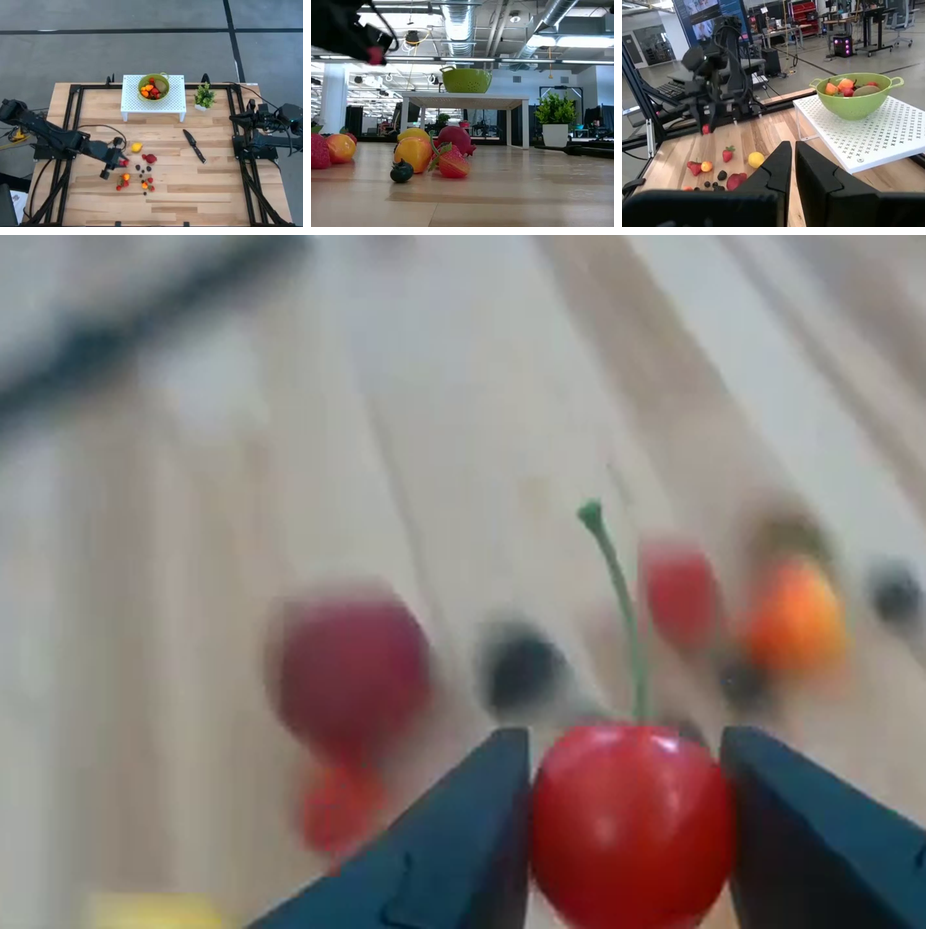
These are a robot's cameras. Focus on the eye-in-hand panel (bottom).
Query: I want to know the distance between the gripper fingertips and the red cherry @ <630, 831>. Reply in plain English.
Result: The red cherry @ <630, 831> is 1.0 inches away.
